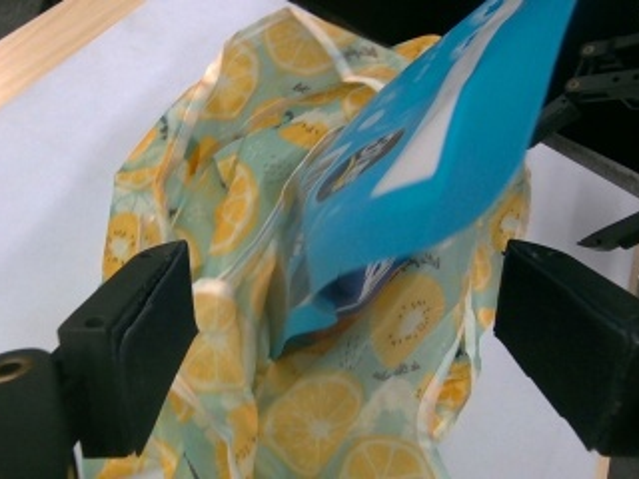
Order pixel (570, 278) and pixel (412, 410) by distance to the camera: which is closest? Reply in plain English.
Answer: Comparing how far pixel (570, 278) and pixel (412, 410) are from the camera, the nearer is pixel (570, 278).
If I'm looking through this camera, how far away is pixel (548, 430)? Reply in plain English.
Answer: Relative to the camera, pixel (548, 430) sits at a depth of 307 mm.
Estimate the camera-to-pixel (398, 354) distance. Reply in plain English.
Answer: In this image, the depth of pixel (398, 354) is roughly 212 mm.
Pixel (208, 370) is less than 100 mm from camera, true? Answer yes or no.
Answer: no
